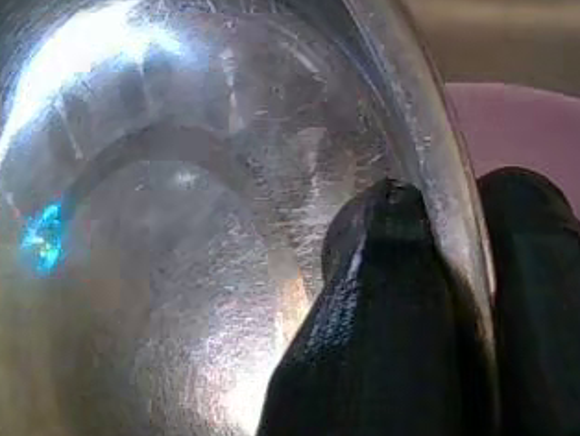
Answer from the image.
Which one is more in the foreground, the spot at (451,276) or the spot at (228,174)?
spot at (451,276)
Give me the direct distance from the spot at (281,102) to the spot at (261,300). (in cm) Leave out the unit.
3.3
Find the depth of the spot at (497,294). (in cm) Leave out the unit.
6.9
Need depth of the spot at (468,226) from the camera. (in cm) Leave out the unit.
7.0
Estimate the distance that separates the spot at (468,226) and the spot at (228,174). (in cm) Leave out the unit.
6.9
